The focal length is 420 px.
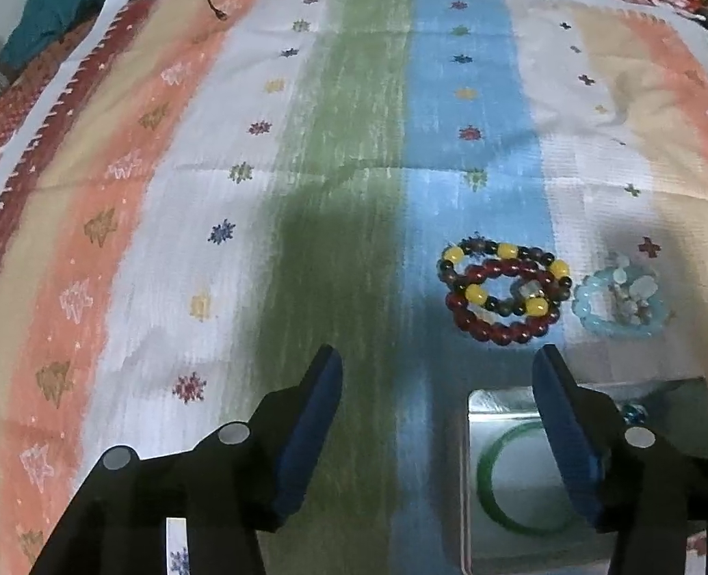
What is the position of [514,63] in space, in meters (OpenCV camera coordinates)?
(0.164, -0.240, 0.379)

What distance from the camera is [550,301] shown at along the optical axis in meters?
0.263

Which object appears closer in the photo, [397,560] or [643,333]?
[397,560]

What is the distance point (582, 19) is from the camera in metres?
0.426

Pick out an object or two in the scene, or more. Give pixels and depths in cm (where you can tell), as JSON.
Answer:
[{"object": "striped cloth", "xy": [361, 109], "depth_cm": 35.9}, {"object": "pale blue bracelet", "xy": [621, 301]}, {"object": "green bangle", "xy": [498, 492]}]

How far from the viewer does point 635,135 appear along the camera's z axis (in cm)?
32.0

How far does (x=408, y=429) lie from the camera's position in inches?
9.30

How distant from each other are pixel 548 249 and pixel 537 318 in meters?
0.057

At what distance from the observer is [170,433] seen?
0.793 ft

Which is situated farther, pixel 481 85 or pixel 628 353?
pixel 481 85

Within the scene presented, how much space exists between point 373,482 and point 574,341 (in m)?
0.158

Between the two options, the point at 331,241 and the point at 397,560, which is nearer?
the point at 397,560

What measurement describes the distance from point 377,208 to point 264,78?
208 millimetres

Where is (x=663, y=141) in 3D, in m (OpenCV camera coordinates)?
(0.302, -0.143, 0.315)

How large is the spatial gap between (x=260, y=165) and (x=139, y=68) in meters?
0.276

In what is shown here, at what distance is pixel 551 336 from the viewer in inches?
10.04

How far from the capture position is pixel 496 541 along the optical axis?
0.200 meters

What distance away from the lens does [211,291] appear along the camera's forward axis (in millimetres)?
284
